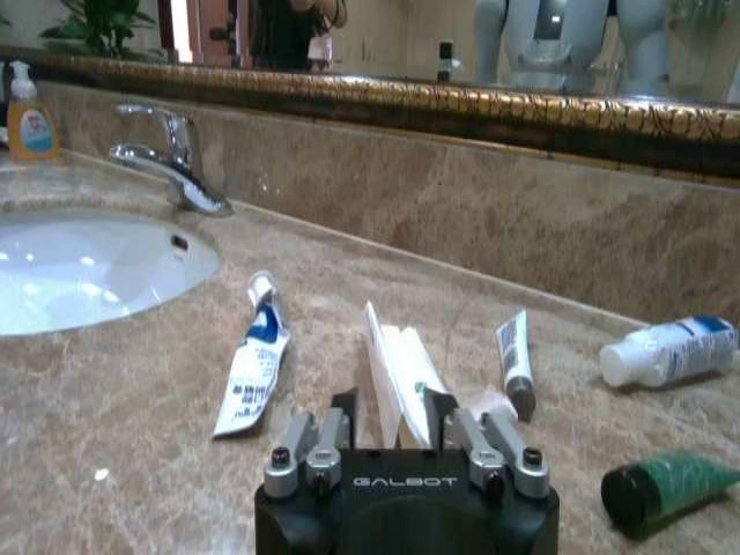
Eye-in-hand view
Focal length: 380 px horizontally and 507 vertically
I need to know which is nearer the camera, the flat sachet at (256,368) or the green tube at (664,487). the green tube
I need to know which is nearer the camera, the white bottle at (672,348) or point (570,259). the white bottle at (672,348)
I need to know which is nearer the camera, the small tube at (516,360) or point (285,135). the small tube at (516,360)
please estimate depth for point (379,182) 550 millimetres
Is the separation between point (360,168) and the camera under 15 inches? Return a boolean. false
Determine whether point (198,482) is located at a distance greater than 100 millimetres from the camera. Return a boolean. true
